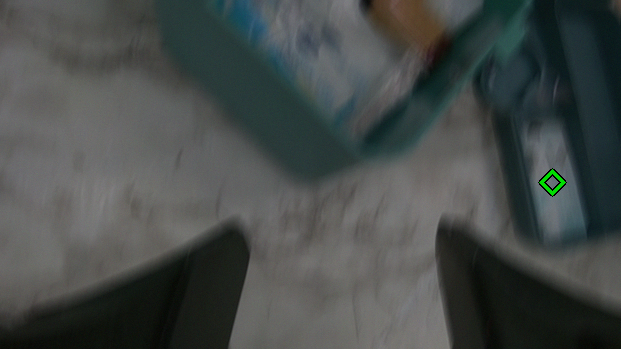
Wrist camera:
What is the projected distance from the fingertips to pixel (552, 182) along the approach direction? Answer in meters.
0.157 m.

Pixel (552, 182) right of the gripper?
Yep.

